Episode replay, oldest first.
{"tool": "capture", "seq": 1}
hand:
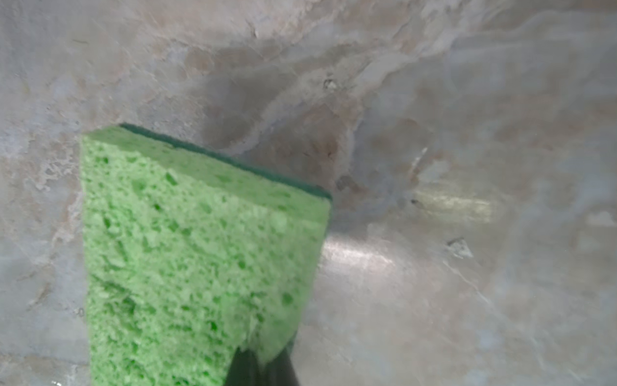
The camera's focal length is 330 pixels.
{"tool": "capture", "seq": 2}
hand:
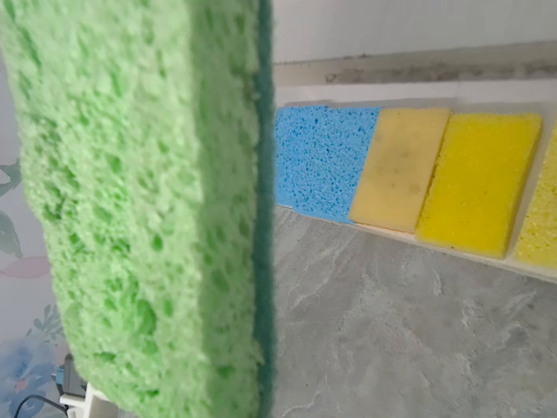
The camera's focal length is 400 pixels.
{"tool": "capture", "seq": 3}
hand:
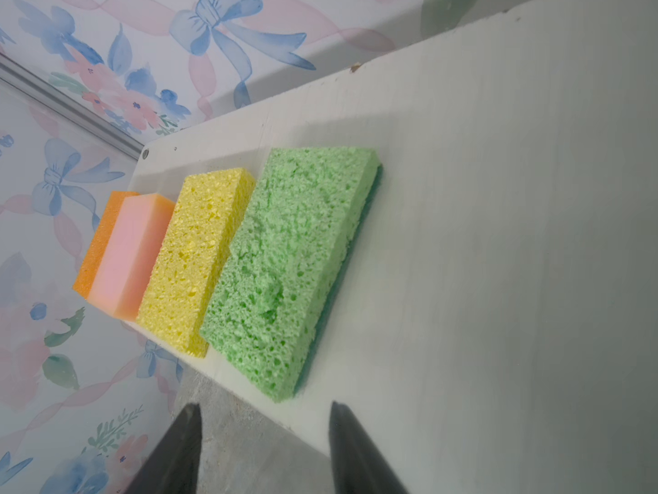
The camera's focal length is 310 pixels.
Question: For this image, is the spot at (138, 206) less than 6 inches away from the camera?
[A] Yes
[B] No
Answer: B

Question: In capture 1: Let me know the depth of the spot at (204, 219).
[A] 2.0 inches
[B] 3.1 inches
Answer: B

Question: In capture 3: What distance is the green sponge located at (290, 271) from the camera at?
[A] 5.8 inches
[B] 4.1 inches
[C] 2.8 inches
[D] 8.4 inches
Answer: A

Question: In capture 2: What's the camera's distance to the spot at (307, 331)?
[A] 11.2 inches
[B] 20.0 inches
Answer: B

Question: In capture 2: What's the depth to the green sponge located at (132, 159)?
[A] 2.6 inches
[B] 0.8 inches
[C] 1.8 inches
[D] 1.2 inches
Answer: A

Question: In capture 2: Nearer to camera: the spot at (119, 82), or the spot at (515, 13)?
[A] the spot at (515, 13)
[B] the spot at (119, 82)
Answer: B

